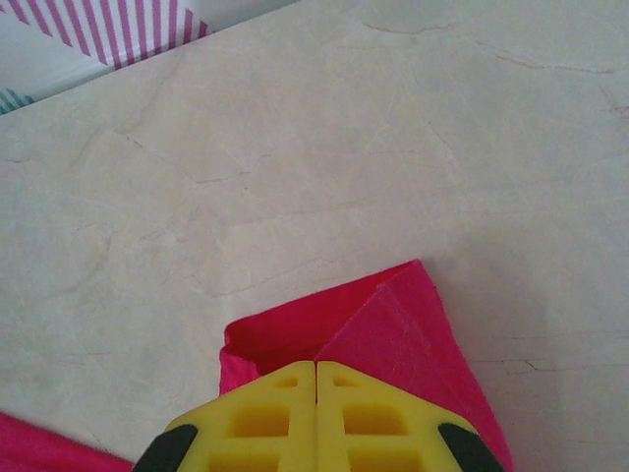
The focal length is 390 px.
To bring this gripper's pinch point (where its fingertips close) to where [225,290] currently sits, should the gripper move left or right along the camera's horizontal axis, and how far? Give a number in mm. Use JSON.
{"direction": "left", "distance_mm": 50}

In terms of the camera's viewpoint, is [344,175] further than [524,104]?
Yes

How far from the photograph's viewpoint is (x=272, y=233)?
21.2cm

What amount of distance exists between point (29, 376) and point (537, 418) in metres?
0.34

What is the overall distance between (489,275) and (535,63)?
0.09 meters

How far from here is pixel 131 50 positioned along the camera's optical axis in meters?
0.25

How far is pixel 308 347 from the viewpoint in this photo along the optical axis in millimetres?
199

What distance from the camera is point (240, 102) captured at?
22.3cm

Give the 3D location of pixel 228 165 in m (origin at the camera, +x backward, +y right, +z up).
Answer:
(-0.225, -0.048, 0.042)

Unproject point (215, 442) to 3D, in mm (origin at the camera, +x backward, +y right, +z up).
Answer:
(-59, -15, -32)

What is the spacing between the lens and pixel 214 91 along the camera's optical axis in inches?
9.10

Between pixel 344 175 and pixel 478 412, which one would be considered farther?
pixel 344 175

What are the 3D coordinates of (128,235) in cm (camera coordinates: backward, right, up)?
(-25.7, -12.2, 0.1)

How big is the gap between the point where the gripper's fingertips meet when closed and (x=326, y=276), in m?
0.11

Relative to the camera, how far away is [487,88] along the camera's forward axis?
0.556 feet

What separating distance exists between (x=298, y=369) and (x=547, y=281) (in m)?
0.12

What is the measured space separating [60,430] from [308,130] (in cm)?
28.0

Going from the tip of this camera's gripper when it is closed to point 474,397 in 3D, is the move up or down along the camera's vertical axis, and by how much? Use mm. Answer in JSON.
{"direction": "down", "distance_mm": 31}

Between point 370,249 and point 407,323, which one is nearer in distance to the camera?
point 407,323

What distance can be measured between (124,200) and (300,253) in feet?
0.45

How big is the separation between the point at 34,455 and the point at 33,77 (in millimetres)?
277

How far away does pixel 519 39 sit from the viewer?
0.17 m

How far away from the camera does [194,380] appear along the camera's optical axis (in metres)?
0.23

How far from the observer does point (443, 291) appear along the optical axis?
175mm

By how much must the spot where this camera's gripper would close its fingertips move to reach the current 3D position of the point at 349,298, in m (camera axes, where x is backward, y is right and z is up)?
(-0.098, 0.018, 0.005)
